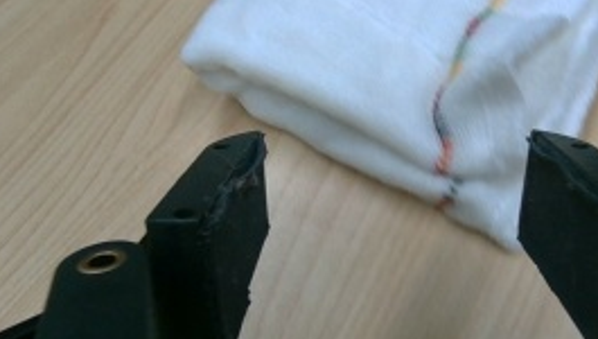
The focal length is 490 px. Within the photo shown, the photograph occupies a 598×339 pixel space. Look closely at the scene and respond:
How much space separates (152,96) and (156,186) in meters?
0.043

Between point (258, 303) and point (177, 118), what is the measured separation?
0.084m

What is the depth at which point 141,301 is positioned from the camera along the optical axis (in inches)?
2.67

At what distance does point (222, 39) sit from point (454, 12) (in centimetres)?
8.1

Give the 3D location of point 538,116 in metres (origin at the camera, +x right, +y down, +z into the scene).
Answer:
(0.081, -0.018, 0.157)

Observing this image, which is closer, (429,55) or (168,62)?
(429,55)

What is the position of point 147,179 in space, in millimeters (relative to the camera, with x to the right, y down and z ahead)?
(-54, 4, 187)

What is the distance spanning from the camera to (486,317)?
0.450 feet

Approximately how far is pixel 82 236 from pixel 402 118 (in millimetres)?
117

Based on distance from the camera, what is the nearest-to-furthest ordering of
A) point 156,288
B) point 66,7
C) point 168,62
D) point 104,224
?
point 156,288 → point 104,224 → point 168,62 → point 66,7

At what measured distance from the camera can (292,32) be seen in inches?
6.70

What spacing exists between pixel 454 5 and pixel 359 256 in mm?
93

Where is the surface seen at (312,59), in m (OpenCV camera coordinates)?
(0.005, -0.036, 0.165)

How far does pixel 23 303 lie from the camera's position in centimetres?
17.1

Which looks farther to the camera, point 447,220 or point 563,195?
point 447,220

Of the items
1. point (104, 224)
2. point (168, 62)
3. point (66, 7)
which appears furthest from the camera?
point (66, 7)

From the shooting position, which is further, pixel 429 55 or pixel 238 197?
pixel 429 55

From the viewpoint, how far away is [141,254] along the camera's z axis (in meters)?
0.077

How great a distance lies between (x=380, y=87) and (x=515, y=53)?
0.152 ft

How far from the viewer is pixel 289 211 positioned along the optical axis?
6.63 inches

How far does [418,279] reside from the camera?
14.7 cm

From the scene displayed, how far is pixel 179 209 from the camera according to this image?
0.263 ft

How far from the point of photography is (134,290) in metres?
0.070
